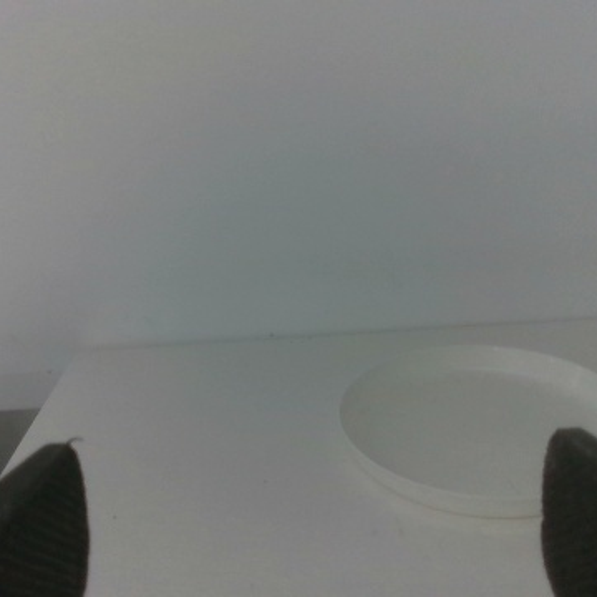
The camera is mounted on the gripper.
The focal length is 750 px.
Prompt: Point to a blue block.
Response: There isn't a blue block in this view.

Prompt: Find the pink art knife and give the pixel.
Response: This image doesn't seem to have a pink art knife in it.

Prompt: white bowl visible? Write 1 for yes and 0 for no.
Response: 1

